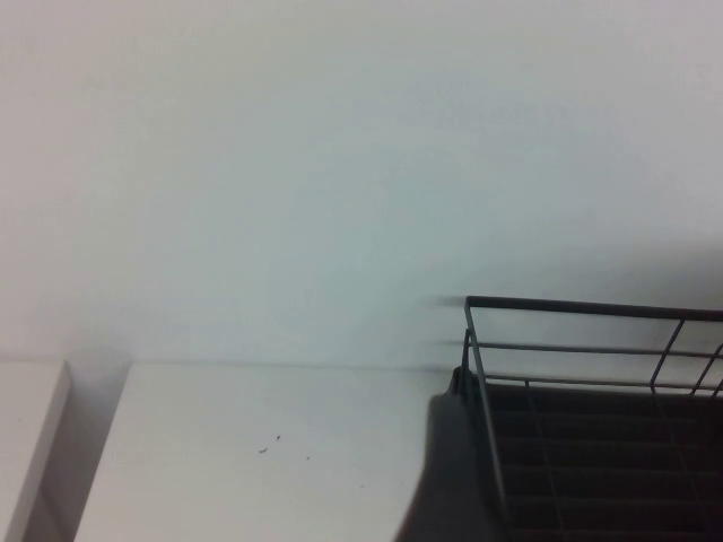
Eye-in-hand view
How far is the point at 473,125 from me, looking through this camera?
50.6 centimetres
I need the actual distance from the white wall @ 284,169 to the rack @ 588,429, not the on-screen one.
37.4 centimetres
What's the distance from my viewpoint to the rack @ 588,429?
64.9 centimetres
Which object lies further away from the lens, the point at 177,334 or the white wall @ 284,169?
the point at 177,334
